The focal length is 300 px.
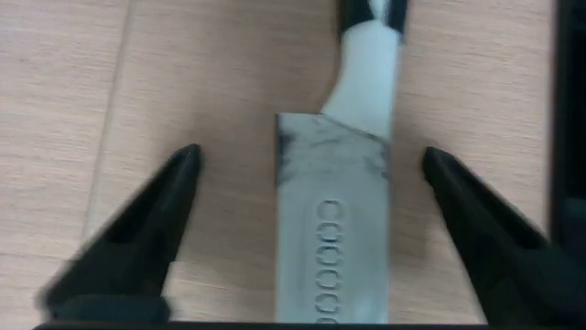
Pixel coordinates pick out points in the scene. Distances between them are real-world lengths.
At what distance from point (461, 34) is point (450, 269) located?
123mm

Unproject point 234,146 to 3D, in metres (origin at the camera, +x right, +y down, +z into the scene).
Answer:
(-0.029, -0.009, 0.150)

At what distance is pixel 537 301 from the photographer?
6.9 centimetres

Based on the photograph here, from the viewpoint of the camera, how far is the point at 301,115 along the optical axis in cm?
14.1

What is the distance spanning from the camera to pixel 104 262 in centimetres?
7.2

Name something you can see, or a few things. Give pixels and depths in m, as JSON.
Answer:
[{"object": "knife", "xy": [334, 228], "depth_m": 0.133}]

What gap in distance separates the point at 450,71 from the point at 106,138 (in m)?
0.181

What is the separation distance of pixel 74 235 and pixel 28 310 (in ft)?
0.125

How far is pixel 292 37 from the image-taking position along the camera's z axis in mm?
159

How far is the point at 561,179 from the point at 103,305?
7.69 inches

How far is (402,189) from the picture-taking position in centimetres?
14.8

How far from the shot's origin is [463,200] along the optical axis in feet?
0.324

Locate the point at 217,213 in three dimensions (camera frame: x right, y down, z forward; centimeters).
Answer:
(-3.6, 2.4, 14.5)

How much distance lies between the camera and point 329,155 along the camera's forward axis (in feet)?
0.448

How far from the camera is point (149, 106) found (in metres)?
0.152
